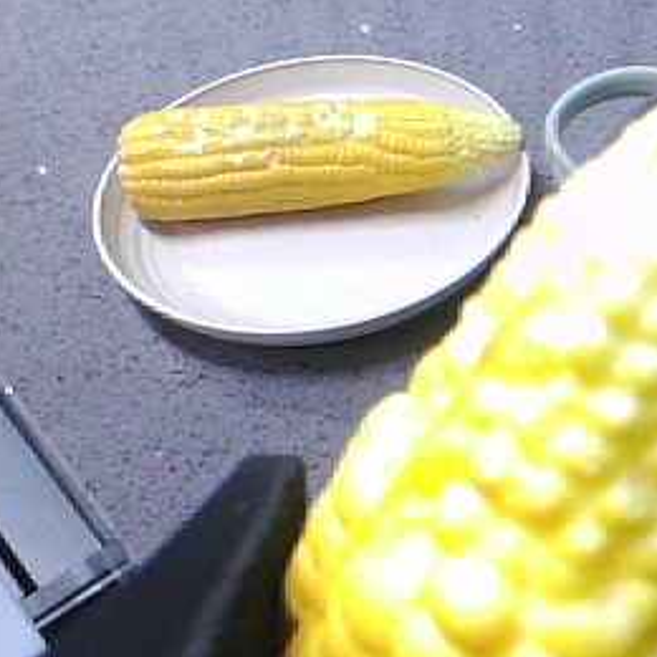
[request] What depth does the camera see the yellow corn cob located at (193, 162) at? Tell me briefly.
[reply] The distance from the camera to the yellow corn cob located at (193, 162) is 0.546 m.
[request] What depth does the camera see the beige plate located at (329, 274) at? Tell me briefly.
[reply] The distance from the camera to the beige plate located at (329, 274) is 0.543 m.
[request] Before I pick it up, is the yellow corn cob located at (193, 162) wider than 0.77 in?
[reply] yes
